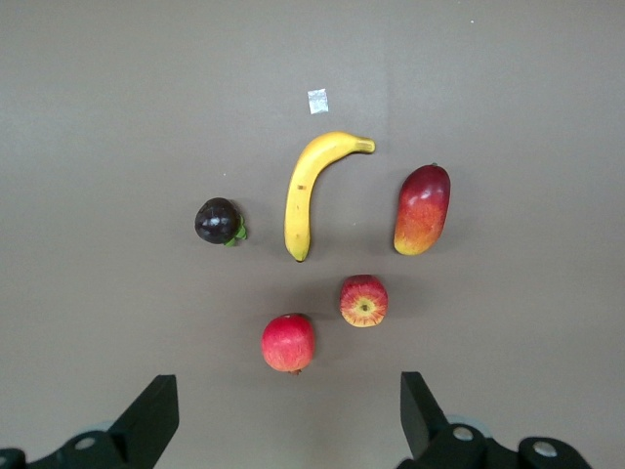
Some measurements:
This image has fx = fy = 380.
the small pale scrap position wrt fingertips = Right 1 centimetre, then up 22 centimetres, then forward 36 centimetres.
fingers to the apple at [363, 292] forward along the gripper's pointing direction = 33 centimetres.
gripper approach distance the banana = 34 centimetres.
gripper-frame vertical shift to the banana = Up 15 centimetres.
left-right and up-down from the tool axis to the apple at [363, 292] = The sideways and vertical offset from the gripper's axis to the apple at [363, 292] is 7 centimetres right and 4 centimetres down.
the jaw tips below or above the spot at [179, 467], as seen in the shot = Above.
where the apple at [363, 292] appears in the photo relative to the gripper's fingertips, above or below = Above.
